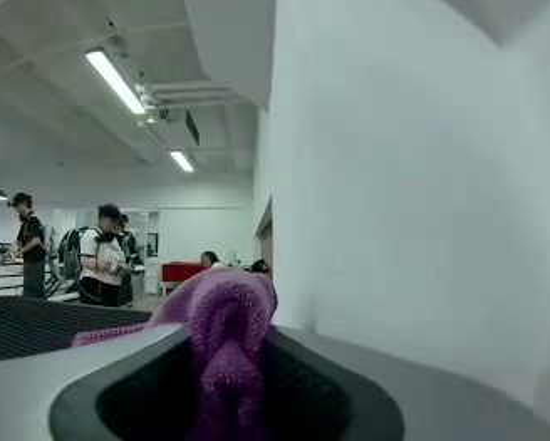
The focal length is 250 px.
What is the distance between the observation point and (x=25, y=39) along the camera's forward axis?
1.517 meters

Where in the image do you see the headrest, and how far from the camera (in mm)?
(10, 329), 130 mm

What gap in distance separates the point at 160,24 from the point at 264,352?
9.388ft

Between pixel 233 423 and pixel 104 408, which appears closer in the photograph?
pixel 104 408

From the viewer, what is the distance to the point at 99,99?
2.903 m

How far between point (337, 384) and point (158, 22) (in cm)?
287.7

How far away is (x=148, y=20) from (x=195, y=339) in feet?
9.357

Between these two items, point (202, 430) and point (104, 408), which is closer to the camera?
point (104, 408)

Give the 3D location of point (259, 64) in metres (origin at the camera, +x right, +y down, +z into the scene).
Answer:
(-0.023, -0.298, 0.436)

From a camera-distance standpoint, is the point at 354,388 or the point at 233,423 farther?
the point at 233,423

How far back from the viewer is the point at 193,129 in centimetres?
350.0

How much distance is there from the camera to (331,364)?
76 millimetres

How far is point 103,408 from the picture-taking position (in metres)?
0.048

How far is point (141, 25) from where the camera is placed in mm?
1862

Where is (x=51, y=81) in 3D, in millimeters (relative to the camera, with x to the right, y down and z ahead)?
(-2888, -1839, 2266)

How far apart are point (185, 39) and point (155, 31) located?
32.1cm

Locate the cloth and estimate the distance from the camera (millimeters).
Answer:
[222, 322], 92 millimeters

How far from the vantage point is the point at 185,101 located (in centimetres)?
259.5

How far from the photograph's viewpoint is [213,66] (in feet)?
1.770
